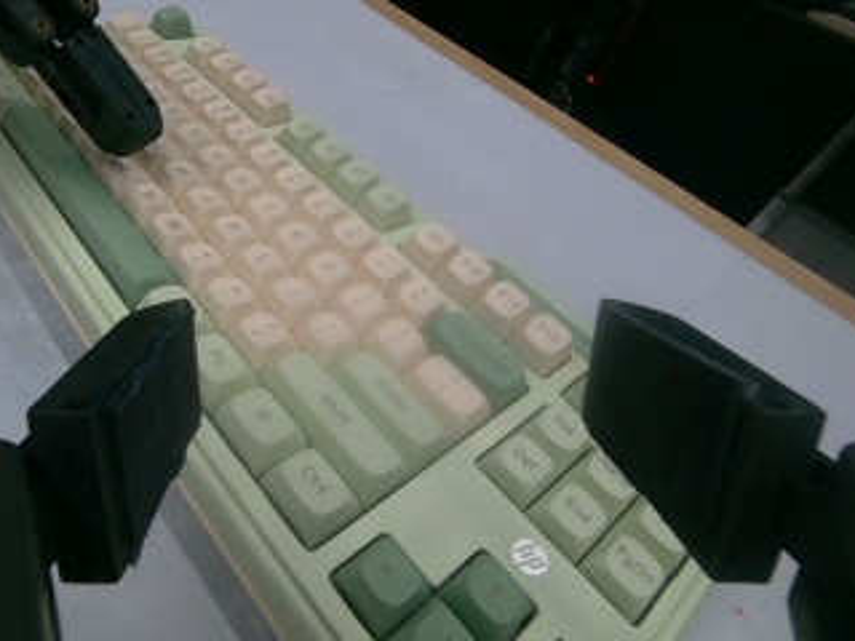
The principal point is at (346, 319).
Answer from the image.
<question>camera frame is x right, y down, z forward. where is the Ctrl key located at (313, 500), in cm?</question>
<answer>(-0.8, 4.6, 14.7)</answer>
